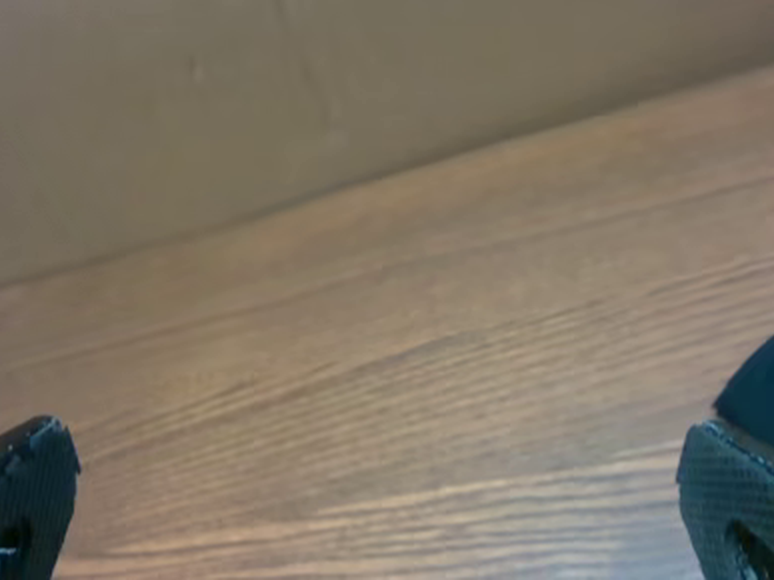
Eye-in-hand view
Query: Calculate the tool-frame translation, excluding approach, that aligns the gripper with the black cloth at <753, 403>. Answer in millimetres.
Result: The gripper should go 192 millimetres right and 153 millimetres down.
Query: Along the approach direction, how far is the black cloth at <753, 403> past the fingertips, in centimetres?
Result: 19.1 centimetres along the approach axis.
